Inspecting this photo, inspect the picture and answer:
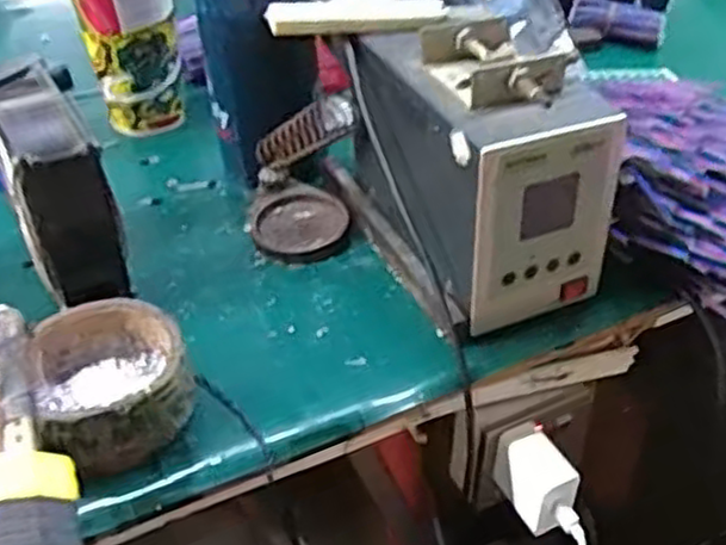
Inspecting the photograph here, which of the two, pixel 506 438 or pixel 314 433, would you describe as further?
pixel 506 438

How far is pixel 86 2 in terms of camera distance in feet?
2.11

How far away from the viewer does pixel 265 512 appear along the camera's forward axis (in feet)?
3.72

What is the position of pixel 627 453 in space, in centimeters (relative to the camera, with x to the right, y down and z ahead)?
(34.5, 23.6, 103.4)

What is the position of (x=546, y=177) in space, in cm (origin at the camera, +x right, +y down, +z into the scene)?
(10.4, -5.3, 45.5)

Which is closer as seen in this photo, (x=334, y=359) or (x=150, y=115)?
(x=334, y=359)

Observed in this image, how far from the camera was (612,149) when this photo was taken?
46.7cm

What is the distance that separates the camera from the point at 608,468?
1045 millimetres

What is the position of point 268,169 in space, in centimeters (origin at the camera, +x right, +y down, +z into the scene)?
(-6.6, -7.4, 62.1)

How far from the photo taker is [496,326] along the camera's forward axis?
50.8 centimetres

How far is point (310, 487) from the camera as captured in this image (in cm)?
113.6

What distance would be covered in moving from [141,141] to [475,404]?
1.189ft

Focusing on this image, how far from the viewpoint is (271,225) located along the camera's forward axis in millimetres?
600

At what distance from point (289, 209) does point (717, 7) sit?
0.69 meters

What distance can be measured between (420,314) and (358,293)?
0.156 ft

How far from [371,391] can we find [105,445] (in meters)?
0.14

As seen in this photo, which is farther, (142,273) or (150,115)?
(150,115)

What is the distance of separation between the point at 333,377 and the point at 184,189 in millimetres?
234

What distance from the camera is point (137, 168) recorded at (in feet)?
2.19

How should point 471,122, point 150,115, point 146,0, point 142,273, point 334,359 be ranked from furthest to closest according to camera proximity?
1. point 150,115
2. point 146,0
3. point 142,273
4. point 334,359
5. point 471,122

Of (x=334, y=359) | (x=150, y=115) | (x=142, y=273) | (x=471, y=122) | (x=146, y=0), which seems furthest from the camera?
(x=150, y=115)

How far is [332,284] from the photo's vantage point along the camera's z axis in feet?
1.84

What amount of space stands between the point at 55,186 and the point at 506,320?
29.8 centimetres
